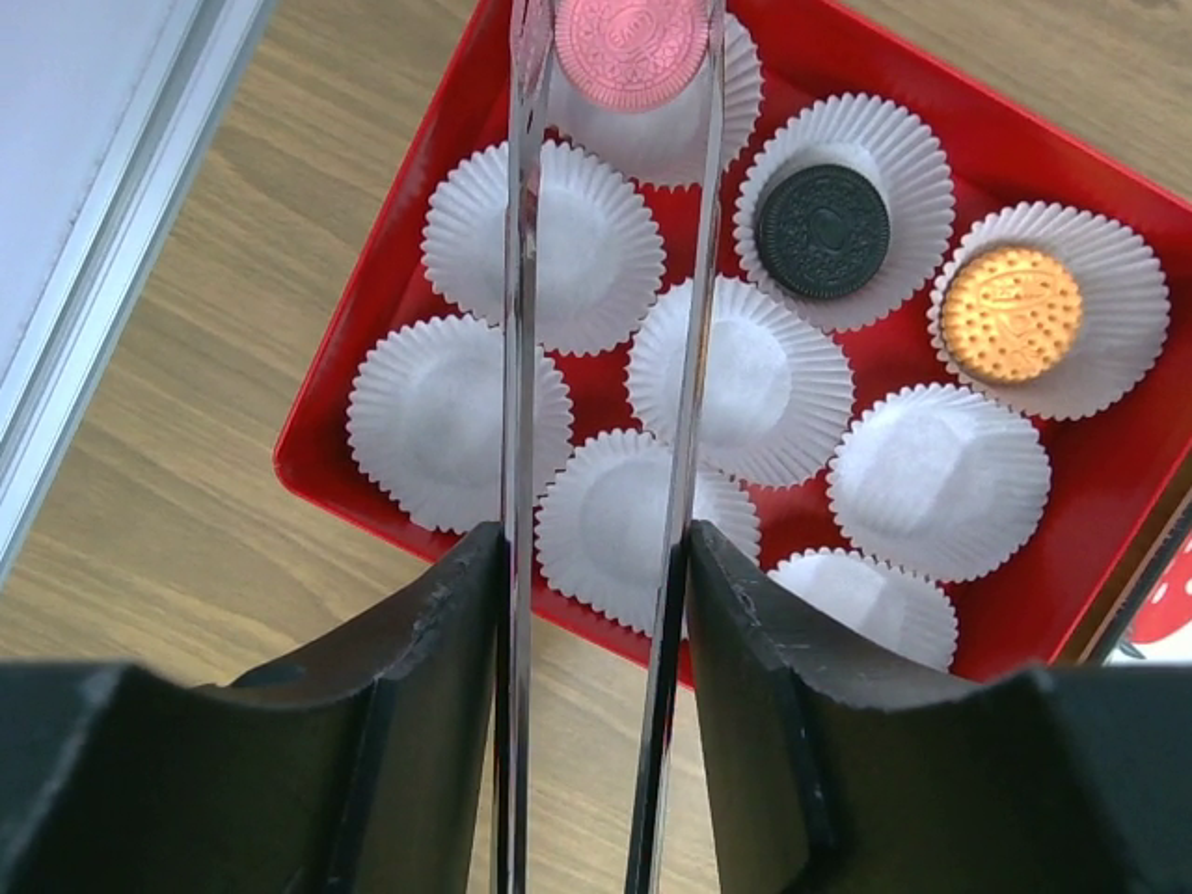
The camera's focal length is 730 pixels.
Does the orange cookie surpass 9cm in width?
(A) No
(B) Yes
(A) No
